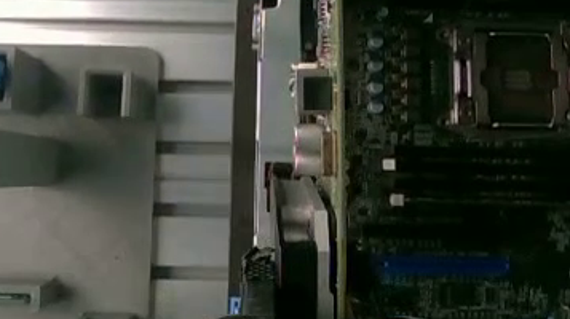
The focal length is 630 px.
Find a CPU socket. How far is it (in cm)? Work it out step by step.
Pixel: (514, 72)
Opposite edges: (514, 24), (514, 136)
Apparent span = 136 - 24 = 112 px
Actual span ≈ 7.2 cm
Distance = focal length × actual span / apparent span = 630 × 7.2 / 112 = 40.5 cm
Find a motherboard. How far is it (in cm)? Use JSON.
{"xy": [540, 163], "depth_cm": 39.3}
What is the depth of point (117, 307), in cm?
39.0
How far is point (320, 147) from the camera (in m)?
0.152
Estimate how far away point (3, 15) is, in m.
0.419
